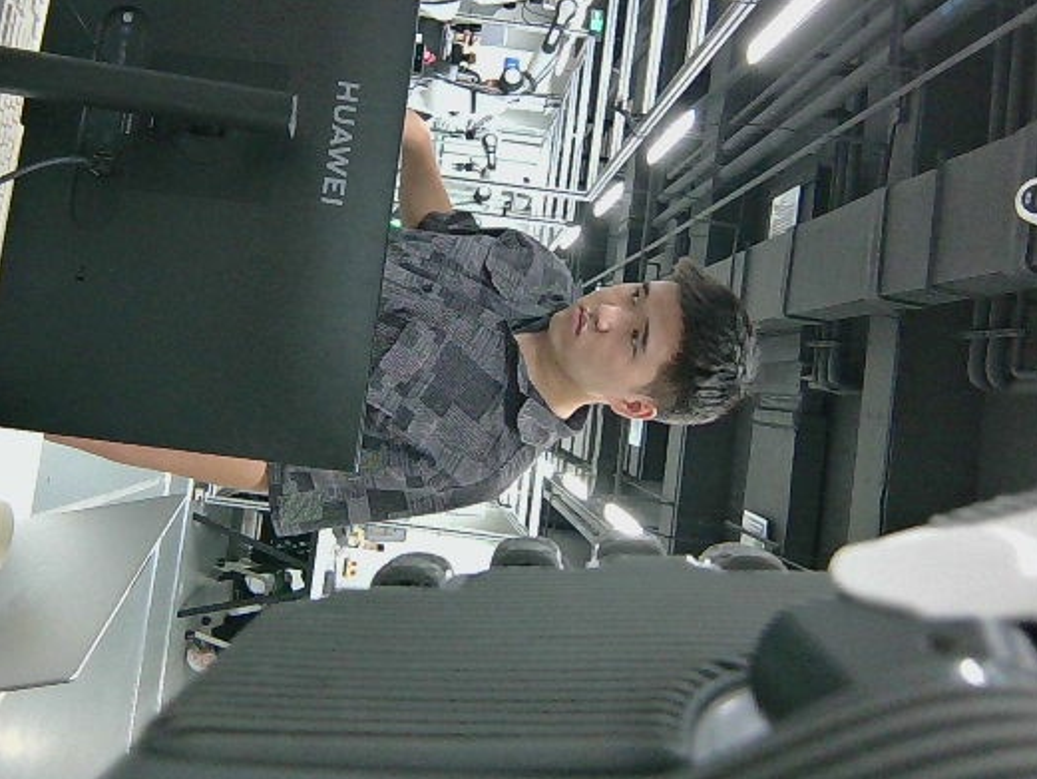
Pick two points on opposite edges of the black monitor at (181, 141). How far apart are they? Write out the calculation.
True size ~ 32.4 cm
Edges: (24, 122), (395, 169)
Apparent size = sqrt((395 - 24)**2 + (169 - 122)**2) = 374 px
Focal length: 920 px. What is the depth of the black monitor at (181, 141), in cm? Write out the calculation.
Distance from the camera = focal length * true size / apparent size = 920 * 32.4 / 374 = 79.7 cm
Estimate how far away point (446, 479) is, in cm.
112.4
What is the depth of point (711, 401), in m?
1.076
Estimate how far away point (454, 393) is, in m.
1.130
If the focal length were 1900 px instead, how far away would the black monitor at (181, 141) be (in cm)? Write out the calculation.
Distance from the camera = focal length * true size / apparent size = 1900 * 32.4 / 374 = 164.6 cm
